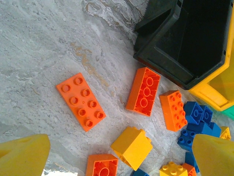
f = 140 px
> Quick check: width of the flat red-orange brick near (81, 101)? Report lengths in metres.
Approximately 0.032 metres.
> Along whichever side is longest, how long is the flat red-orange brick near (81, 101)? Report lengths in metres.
My estimate is 0.063 metres.
